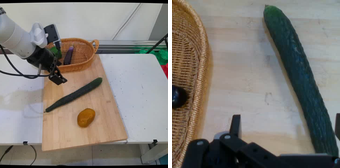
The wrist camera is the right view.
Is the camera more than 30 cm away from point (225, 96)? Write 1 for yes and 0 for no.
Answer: 1
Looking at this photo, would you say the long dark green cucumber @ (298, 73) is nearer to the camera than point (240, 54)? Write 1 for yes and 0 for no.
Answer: 1
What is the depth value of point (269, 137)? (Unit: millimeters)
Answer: I'd say 356 mm.
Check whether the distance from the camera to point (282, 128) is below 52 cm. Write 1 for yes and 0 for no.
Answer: 1
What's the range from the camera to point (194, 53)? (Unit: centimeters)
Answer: It's about 39.7 cm away.
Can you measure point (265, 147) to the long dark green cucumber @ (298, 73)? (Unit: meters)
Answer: Straight line: 0.134 m.
